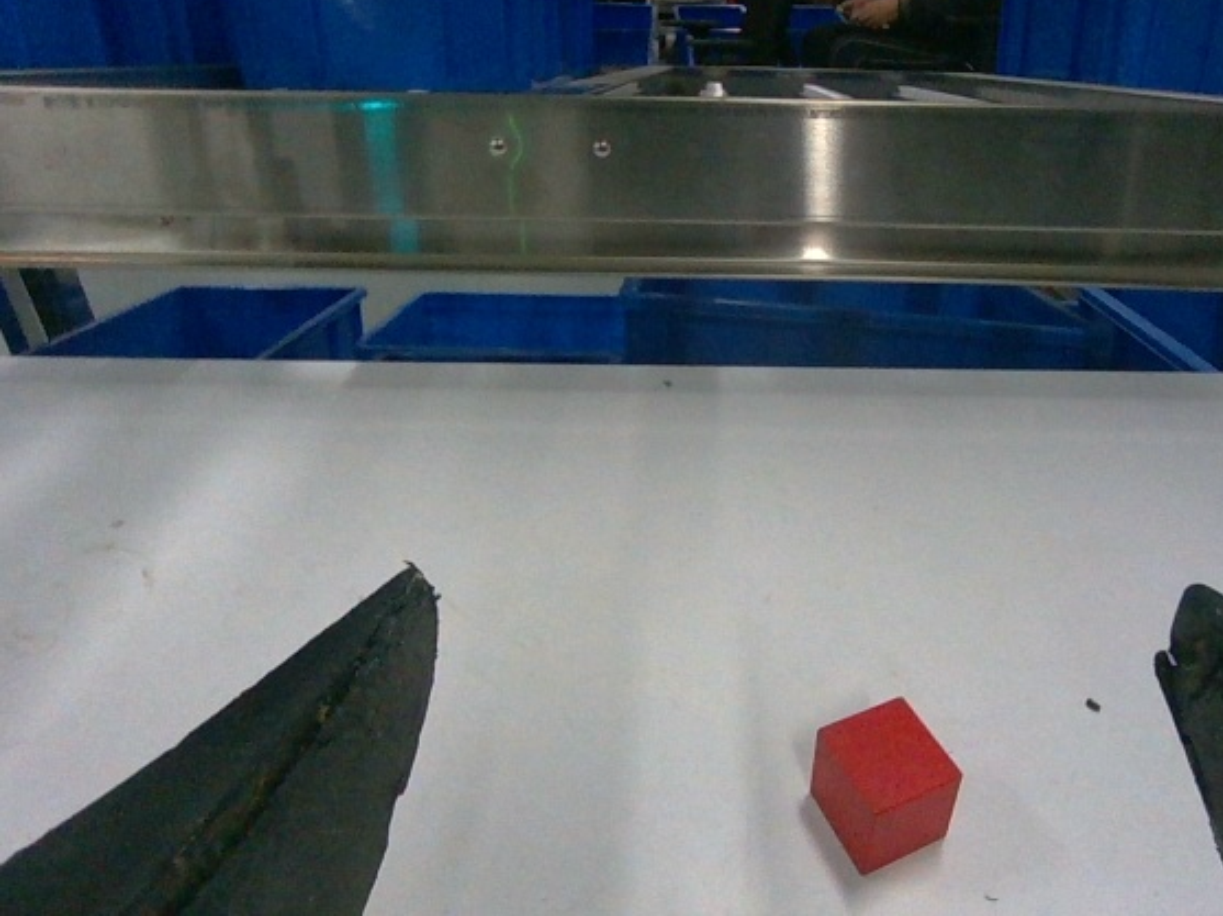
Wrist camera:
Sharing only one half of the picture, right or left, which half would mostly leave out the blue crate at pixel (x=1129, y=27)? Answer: left
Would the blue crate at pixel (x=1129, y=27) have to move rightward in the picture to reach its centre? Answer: no
